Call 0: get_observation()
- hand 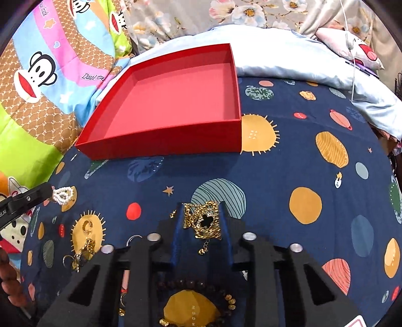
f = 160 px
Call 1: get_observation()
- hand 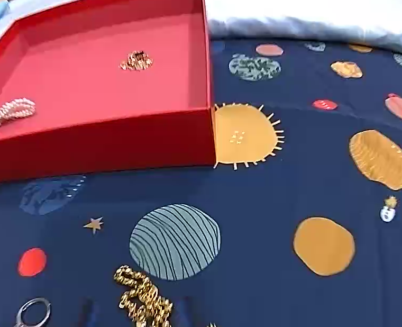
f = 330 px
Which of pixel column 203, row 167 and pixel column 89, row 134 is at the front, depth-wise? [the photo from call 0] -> pixel column 203, row 167
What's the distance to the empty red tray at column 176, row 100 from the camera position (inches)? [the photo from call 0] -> 9.3 in
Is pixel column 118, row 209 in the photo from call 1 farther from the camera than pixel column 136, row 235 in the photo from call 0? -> yep
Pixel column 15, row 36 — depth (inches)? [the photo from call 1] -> 13.8 in
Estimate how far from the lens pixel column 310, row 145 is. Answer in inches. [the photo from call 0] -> 5.8 in
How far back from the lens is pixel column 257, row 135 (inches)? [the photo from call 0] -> 6.8 in
